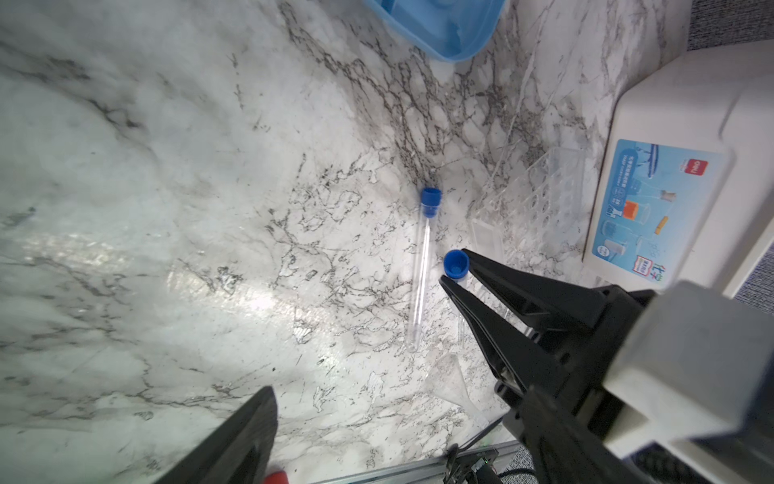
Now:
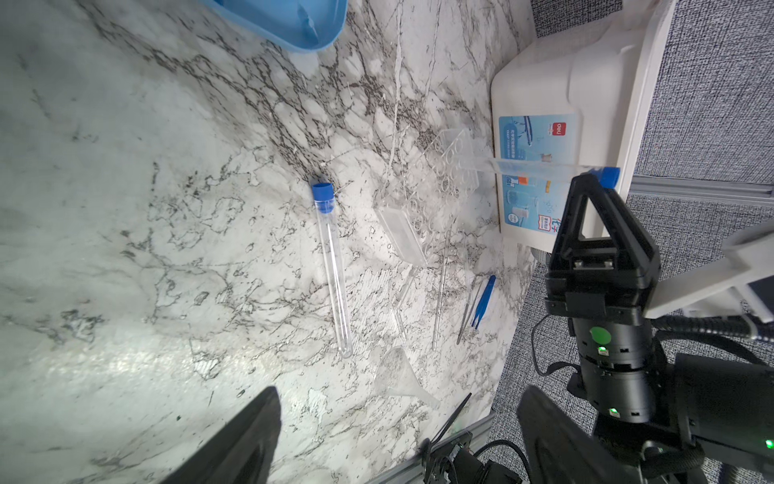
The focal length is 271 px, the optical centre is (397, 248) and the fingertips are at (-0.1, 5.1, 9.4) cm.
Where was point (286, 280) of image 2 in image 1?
[377, 272]
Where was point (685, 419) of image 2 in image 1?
out of view
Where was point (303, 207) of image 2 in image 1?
[407, 208]
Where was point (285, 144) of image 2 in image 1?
[406, 147]
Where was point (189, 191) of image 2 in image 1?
[323, 182]
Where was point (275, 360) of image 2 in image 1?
[352, 340]
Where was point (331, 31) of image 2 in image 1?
[475, 42]
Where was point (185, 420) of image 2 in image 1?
[277, 372]
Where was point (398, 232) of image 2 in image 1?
[484, 246]
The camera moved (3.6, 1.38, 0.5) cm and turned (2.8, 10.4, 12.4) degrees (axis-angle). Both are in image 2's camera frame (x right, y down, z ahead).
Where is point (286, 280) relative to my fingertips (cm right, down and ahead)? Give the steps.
Match in image 1: (377, 272)
Lens distortion: small
Corrected for the turn = (377, 272) rotated by (-2.8, -10.4, -12.4) degrees = (334, 296)
Shift in x = 334 − 286 = 48 px
Pixels from centre = 334 − 397 = -63 px
Depth = (focal length × move right − pixels from centre × move ahead) ÷ shift = (271 × 3.6 − (-63) × 0.5) ÷ 48 = (975.6 − (-31.5)) ÷ 48 = 1007.1 ÷ 48 = 21.0 cm
Right of the camera ≈ -8.7 cm
Down from the camera ≈ 2.3 cm
From the fingertips = (right, down, depth) − fingertips = (-8.7, 2.3, 21.0) − (-0.1, 5.1, 9.4) = (-8.6, -2.8, 11.6) cm
Between the fingers? no
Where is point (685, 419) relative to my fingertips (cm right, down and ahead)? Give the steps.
Match in image 1: out of view, so can't triangulate
Depth by eye ≈ 20.6 cm
Right of the camera ≈ 22.0 cm
Down from the camera ≈ 12.2 cm
From the fingertips = (right, down, depth) − fingertips = (22.0, 12.2, 20.6) − (-0.1, 5.1, 9.4) = (22.1, 7.1, 11.2) cm
Between the fingers? no
